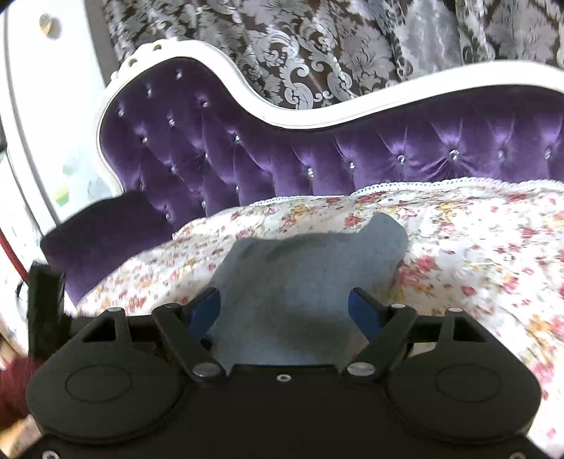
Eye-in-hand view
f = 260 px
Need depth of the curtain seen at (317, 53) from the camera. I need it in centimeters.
44.0 cm.
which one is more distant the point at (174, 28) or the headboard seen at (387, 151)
The point at (174, 28).
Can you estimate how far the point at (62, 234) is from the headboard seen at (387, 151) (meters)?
0.730 m.
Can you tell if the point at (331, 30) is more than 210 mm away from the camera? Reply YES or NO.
YES.
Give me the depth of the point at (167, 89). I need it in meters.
0.546 m.
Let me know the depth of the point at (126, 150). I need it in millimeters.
581 mm.
